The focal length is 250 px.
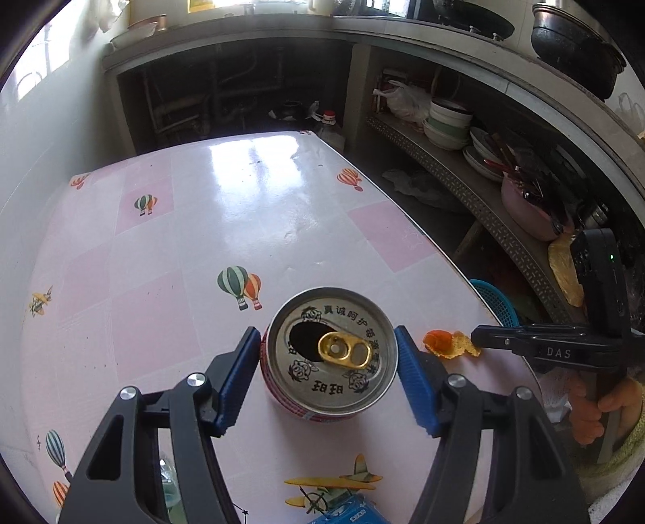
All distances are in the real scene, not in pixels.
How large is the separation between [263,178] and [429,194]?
0.963m

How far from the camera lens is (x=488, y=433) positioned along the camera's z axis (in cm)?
15.0

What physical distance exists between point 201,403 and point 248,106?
145.8 cm

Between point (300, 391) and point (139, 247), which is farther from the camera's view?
point (139, 247)

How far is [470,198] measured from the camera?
591 mm

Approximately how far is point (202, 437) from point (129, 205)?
373mm

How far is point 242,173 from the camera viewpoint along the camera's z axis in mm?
330

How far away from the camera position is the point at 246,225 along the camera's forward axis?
0.882 feet

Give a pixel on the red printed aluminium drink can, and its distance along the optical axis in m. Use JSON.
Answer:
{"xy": [328, 354], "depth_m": 0.103}

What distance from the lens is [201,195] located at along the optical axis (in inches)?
11.67

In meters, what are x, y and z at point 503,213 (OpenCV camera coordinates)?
(0.494, -0.159, 0.534)

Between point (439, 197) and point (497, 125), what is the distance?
46.3cm

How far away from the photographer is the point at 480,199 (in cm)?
55.9

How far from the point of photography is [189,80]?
2.952 ft

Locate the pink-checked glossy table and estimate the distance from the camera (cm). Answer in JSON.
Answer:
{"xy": [250, 225], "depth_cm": 26.9}

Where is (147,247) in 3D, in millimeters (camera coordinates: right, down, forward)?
(-206, -28, 239)

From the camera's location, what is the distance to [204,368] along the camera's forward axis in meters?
0.176

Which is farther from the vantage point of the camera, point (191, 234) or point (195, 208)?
point (195, 208)

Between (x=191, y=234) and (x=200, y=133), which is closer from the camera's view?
(x=191, y=234)
